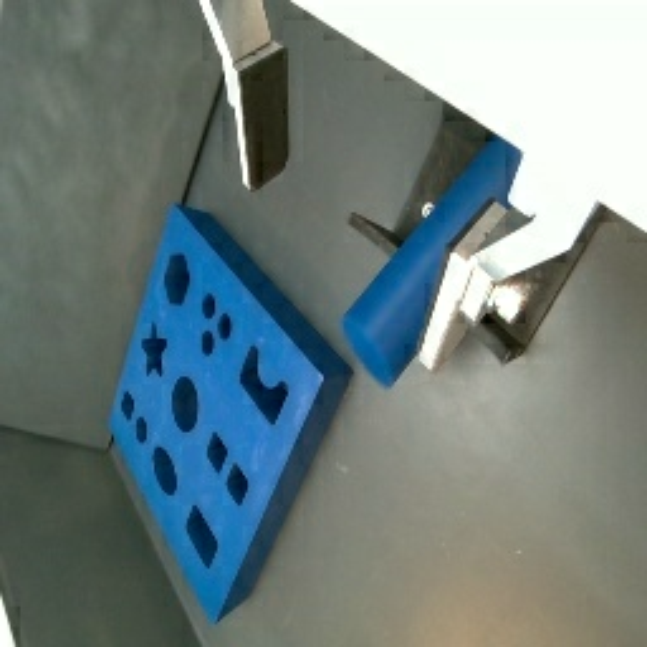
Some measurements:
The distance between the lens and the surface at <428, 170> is 12.1 inches.
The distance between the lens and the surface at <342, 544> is 14.1 inches.
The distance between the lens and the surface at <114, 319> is 20.0 inches.
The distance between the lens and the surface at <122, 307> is 19.8 inches.
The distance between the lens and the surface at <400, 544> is 12.9 inches.
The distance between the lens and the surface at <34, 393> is 20.6 inches.
